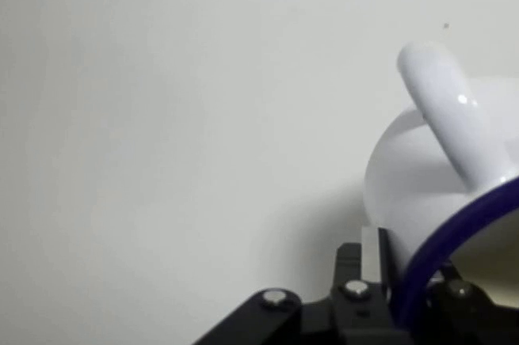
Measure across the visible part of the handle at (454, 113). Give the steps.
Physical size ≈ 1.3 cm
Edges: (429, 128), (476, 102)
Size in the image = sqrt((476 - 429)^2 + (128 - 102)^2) = 54 px
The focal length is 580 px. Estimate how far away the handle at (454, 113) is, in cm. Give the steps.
Distance = focal length * physical size / size in the image = 580 * 1.3 / 54 = 14.0 cm
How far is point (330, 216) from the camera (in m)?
0.297
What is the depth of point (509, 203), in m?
0.135
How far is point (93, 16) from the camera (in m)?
0.249
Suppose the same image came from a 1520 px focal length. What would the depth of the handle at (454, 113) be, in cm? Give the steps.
Distance = focal length * physical size / size in the image = 1520 * 1.3 / 54 = 36.6 cm
